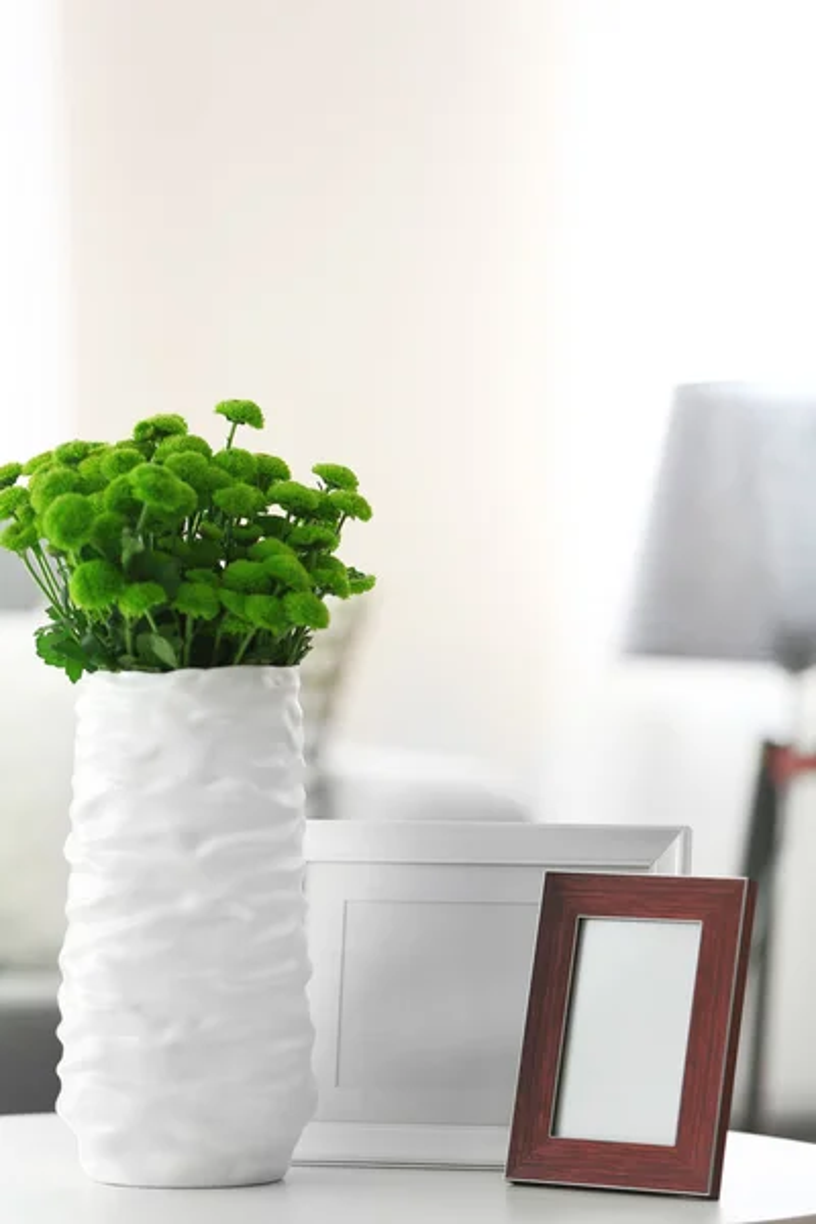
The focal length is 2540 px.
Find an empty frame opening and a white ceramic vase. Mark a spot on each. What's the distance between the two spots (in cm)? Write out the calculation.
Empty frame opening: pixel (627, 1031), depth ≈ 143.1 cm
White ceramic vase: pixel (188, 929), depth ≈ 139.3 cm
Offset in the image plane ≈ 25.1 cm
Depth offset = 143.1 - 139.3 = 3.8 cm
Distance = √(offset in the image plane² + depth offset²) = √(25.1² + 3.8²) = 25.4 cm
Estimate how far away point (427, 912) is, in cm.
155.7
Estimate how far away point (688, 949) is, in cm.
143.4
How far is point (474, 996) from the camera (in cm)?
154.7
